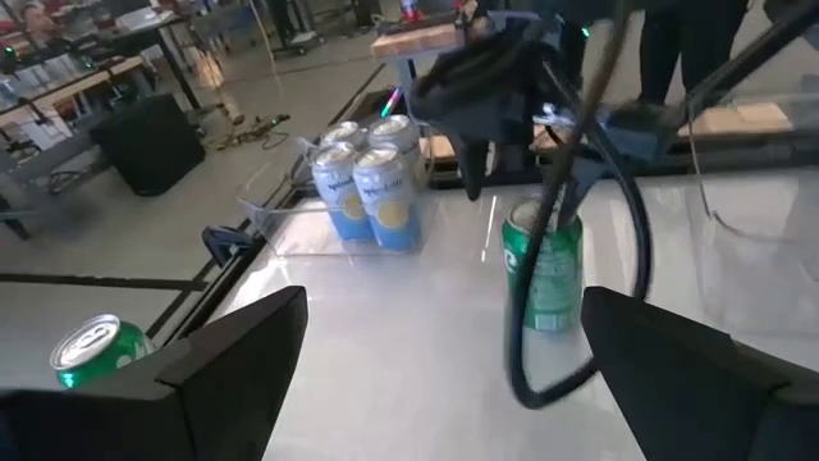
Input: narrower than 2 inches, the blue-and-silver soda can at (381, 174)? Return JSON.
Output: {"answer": false}
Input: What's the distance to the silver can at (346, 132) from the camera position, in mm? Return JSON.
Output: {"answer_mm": 568}
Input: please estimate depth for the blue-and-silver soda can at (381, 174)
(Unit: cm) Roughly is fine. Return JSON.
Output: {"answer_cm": 47}
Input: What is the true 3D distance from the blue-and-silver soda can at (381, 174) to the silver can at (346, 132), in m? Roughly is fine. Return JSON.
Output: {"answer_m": 0.13}
